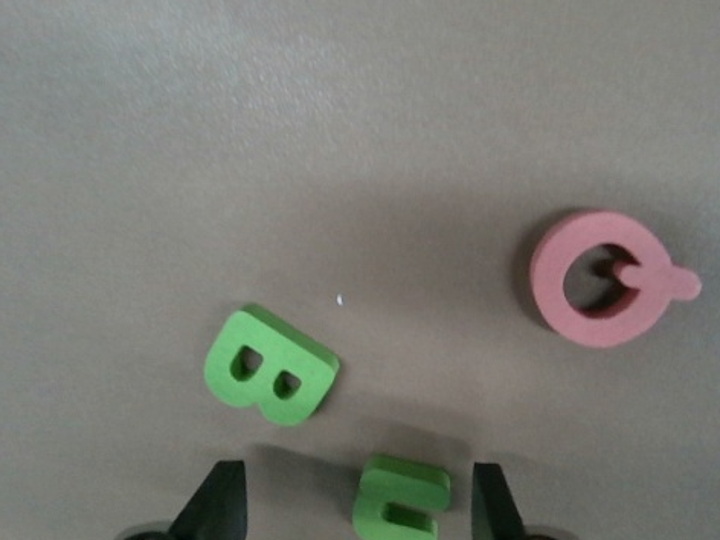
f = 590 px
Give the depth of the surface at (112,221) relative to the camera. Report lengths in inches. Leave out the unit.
6

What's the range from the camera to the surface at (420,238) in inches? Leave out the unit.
6

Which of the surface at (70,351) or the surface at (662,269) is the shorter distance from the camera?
surface at (662,269)

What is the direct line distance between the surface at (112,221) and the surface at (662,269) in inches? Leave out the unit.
5

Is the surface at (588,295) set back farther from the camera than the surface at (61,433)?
No

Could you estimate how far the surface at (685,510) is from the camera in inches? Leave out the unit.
6

